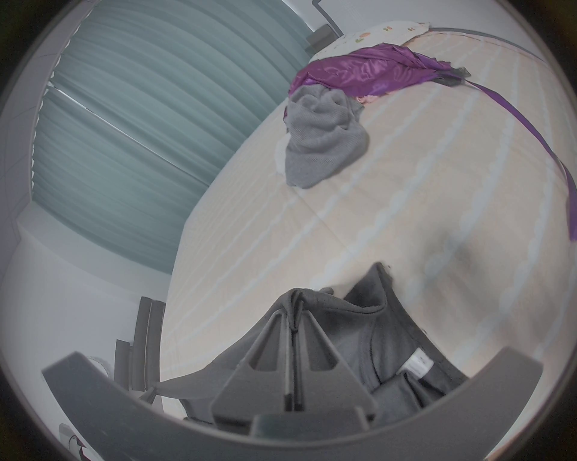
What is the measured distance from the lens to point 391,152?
188mm

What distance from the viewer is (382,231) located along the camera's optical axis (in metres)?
0.16

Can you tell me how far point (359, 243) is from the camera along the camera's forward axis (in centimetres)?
17.5

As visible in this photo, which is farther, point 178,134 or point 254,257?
point 178,134

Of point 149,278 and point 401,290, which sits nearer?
point 401,290

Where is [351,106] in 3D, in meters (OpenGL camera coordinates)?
(0.136, 0.265, -0.265)

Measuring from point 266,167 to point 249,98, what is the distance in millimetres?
1056

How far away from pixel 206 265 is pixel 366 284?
0.48 meters

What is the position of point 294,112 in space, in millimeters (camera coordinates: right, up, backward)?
(11, 200, -226)

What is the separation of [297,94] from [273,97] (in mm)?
1186

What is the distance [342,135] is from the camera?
204 mm

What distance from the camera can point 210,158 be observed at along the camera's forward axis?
1.21m

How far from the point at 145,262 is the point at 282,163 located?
254.8cm

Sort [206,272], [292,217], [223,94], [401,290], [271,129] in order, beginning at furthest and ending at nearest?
[223,94] → [271,129] → [206,272] → [292,217] → [401,290]

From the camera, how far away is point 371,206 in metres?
0.18

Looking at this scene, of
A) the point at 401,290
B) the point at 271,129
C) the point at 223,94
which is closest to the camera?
the point at 401,290

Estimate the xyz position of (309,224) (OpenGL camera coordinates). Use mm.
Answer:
(34, 9, -243)

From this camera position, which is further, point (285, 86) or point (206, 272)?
point (285, 86)

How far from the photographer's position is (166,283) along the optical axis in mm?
1979

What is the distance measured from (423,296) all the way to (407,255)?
0.04 m

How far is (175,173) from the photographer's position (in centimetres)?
117.7

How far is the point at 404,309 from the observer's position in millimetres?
114

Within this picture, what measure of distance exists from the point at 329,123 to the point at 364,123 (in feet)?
0.32
